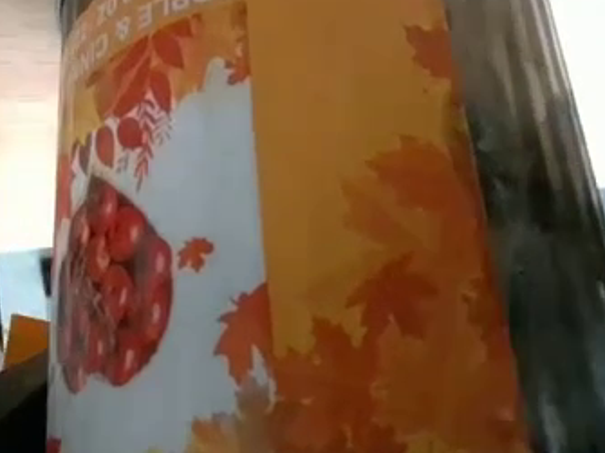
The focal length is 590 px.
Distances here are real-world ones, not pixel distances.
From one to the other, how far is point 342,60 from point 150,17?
25mm

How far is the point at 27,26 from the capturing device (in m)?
0.093

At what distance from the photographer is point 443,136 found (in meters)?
0.063

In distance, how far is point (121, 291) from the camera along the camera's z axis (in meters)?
0.064

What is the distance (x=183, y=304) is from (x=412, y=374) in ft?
0.078

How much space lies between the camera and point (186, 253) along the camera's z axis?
61mm

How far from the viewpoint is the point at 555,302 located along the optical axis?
0.063m

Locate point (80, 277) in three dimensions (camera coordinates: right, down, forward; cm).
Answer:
(-2.7, 0.6, 6.9)

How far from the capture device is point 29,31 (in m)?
0.094

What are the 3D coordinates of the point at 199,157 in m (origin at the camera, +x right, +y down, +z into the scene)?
(-0.011, -0.007, 0.064)

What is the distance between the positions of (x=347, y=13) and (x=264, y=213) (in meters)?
0.024

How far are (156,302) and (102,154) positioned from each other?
0.82 inches

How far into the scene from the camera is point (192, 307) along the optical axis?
0.195ft

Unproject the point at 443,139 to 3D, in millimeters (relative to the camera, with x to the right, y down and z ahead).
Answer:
(15, -9, 63)

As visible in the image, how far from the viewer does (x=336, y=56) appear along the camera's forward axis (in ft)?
0.211

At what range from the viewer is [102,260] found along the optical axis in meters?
0.066

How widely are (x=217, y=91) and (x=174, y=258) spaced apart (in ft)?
0.063
